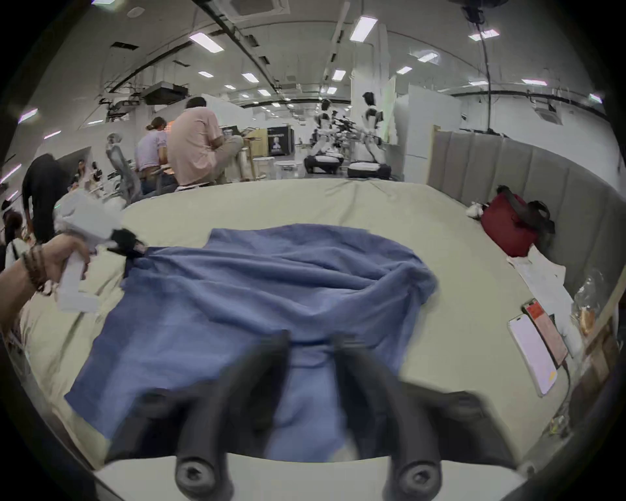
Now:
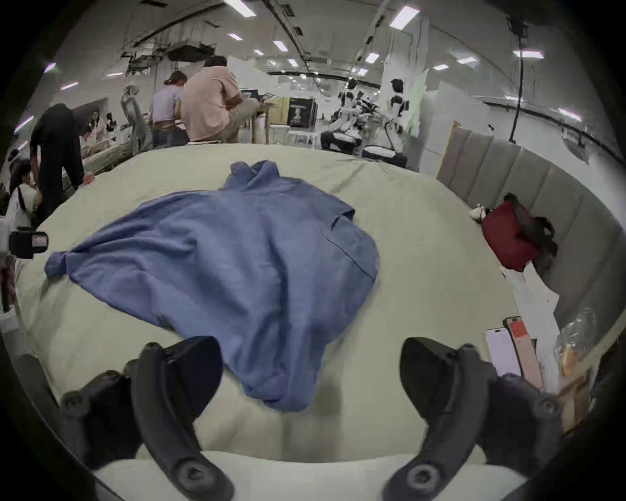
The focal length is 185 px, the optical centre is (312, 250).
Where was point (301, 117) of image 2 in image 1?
[280, 145]
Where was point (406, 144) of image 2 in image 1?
[387, 153]
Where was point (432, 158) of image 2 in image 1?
[413, 161]
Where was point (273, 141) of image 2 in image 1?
[259, 174]
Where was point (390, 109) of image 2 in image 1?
[366, 123]
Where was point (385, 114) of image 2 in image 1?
[362, 129]
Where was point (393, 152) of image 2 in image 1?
[377, 164]
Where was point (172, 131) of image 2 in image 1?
[160, 177]
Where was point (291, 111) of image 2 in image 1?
[270, 140]
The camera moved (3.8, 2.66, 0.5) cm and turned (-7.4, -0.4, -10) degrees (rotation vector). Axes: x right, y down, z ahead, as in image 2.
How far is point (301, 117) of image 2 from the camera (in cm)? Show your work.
In image 1: (280, 145)
Lens distortion: too large to triangulate
Depth: about 571.6 cm
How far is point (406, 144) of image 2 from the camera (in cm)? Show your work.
In image 1: (387, 153)
Lens distortion: too large to triangulate
Depth: about 274.2 cm
